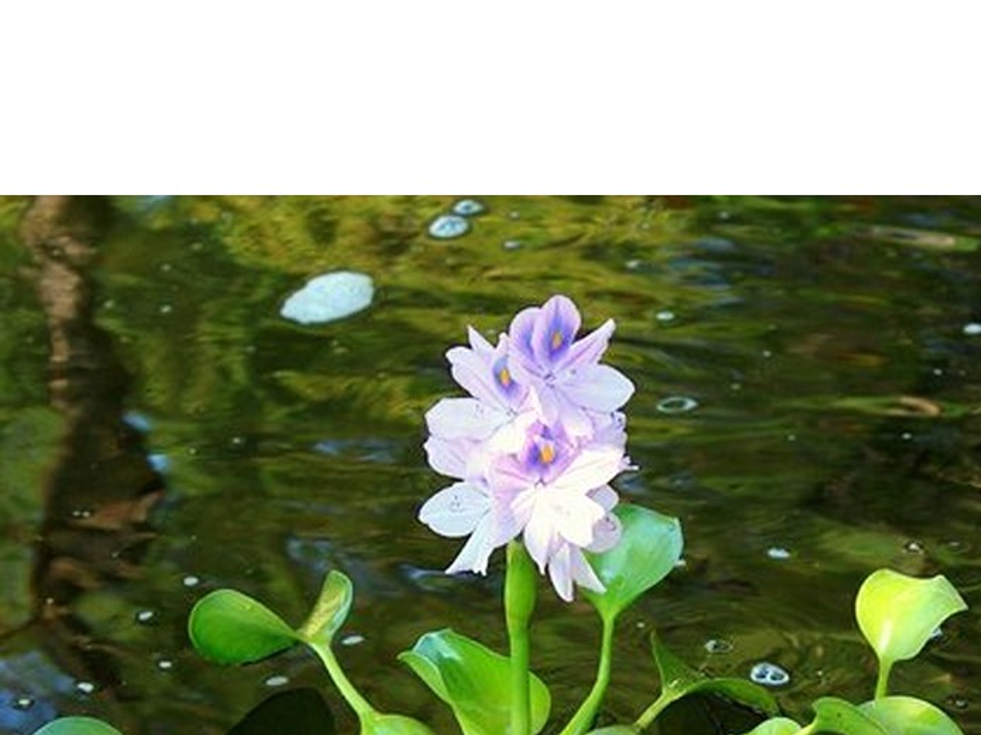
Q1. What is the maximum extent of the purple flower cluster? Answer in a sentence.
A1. The maximum extent of the purple flower cluster is roughly 0.10 m.

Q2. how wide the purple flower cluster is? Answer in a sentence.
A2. The physical width of the purple flower cluster comes out to 0.07 m.

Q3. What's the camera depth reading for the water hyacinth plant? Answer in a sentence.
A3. The camera depth at the water hyacinth plant is 1.28 m.

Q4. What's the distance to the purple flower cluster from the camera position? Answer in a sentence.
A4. The camera depth at the purple flower cluster is 1.15 m.

